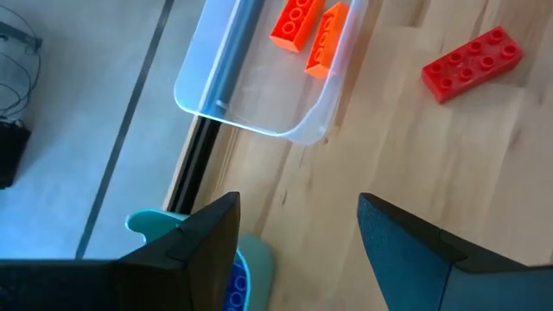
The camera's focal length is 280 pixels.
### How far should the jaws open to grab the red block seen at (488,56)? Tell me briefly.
I'd put it at 3.4 cm.

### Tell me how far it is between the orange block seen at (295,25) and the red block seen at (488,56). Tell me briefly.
Close to 17.5 cm.

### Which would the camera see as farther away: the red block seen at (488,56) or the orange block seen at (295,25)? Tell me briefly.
The orange block sits farther back.

